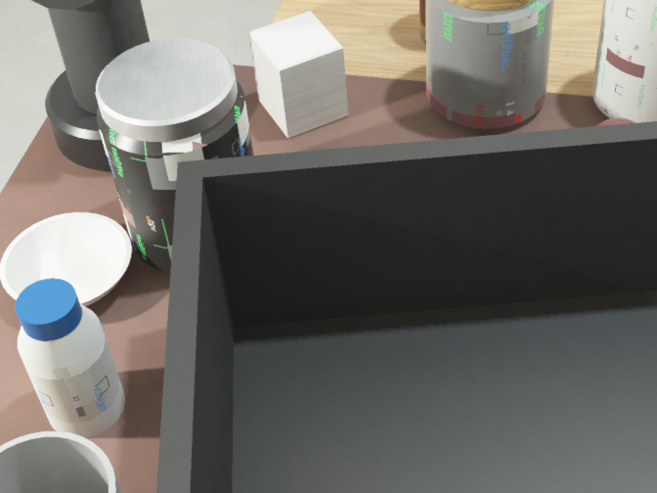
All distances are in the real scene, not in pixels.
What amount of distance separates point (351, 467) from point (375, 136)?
261mm

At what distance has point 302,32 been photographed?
0.739 metres

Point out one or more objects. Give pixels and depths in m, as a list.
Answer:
- block [299,73]: 0.723 m
- jar [165,128]: 0.590 m
- bottle [67,359]: 0.555 m
- bowl [68,255]: 0.689 m

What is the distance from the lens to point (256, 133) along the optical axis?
2.501 ft

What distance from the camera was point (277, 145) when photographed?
0.752m

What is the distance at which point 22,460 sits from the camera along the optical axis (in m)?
0.515

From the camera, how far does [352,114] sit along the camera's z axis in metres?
0.769

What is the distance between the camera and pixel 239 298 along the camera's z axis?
0.624 meters

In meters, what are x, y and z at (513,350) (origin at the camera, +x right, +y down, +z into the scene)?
(0.102, 0.058, 0.615)

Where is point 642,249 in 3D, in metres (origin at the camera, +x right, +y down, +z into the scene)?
(0.173, 0.002, 0.612)

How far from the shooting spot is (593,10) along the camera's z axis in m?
0.835

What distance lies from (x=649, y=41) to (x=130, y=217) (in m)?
0.332

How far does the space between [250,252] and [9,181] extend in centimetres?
23.1

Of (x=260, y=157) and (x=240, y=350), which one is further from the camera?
(x=240, y=350)

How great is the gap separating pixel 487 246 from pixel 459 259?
0.057 ft

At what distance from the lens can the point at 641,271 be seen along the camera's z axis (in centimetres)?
62.4
